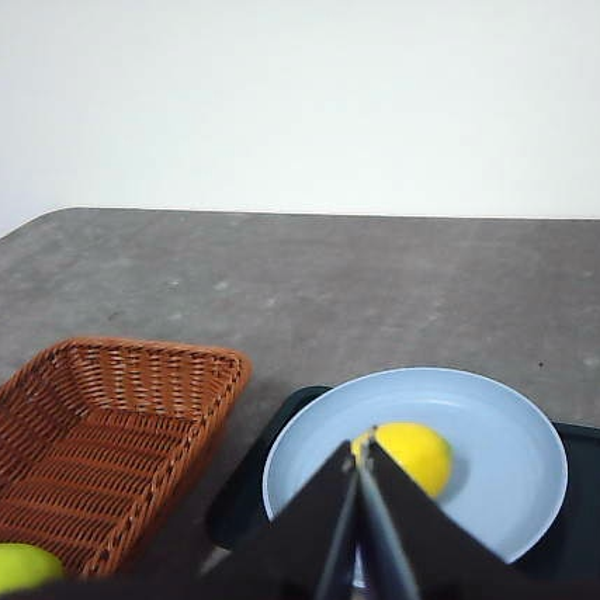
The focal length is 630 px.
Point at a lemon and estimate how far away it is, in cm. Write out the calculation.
Pixel: (420, 450)
Edges: (391, 422), (447, 478)
Apparent size = sqrt((447 - 391)^2 + (478 - 422)^2) = 79 px
Real size ≈ 5.0 cm
Distance from the camera = focal length * real size / apparent size = 630 * 5.0 / 79 = 39.9 cm
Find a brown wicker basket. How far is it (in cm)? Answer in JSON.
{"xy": [73, 457], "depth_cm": 49.8}
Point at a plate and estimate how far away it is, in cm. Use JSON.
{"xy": [505, 492], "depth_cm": 41.3}
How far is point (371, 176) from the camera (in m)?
0.802
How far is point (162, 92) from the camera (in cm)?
83.8
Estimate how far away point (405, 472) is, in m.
0.113
